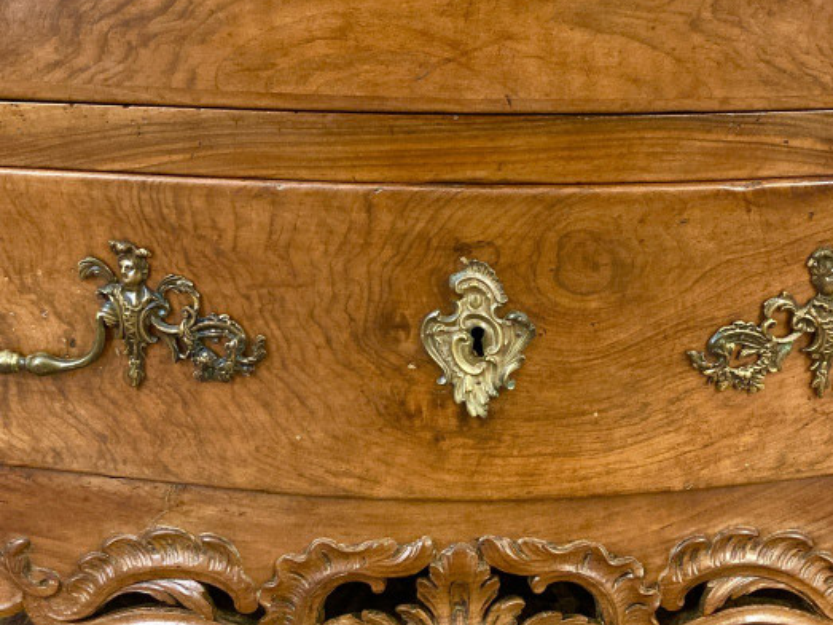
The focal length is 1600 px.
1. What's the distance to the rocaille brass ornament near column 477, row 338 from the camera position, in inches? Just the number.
43.5
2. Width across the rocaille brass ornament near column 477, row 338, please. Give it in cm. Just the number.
7.5
